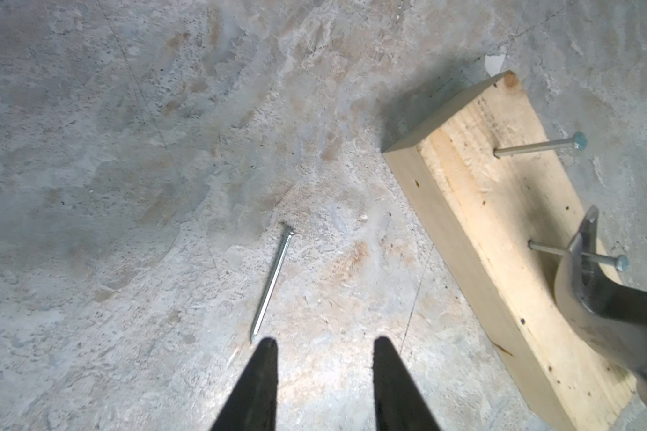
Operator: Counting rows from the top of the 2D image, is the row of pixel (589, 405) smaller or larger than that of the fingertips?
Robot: larger
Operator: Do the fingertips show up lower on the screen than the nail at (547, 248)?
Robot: yes
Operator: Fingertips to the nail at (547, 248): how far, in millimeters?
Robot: 145 millimeters
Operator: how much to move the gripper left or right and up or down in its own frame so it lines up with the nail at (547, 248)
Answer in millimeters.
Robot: 122 millimeters to the right, 26 millimeters down
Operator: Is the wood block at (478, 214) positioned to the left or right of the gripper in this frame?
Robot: right
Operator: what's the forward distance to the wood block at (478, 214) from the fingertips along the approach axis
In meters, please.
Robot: 0.079 meters
